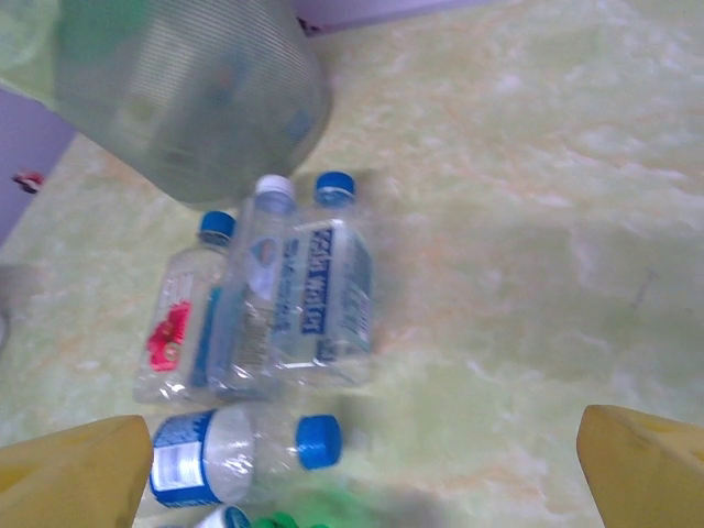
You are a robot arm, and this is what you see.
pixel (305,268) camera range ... 28.1cm
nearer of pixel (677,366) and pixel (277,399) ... Pixel (677,366)
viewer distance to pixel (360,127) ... 41.1cm
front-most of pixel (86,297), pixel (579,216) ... Pixel (579,216)
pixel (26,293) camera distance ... 50.5cm
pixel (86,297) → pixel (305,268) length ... 31.2cm
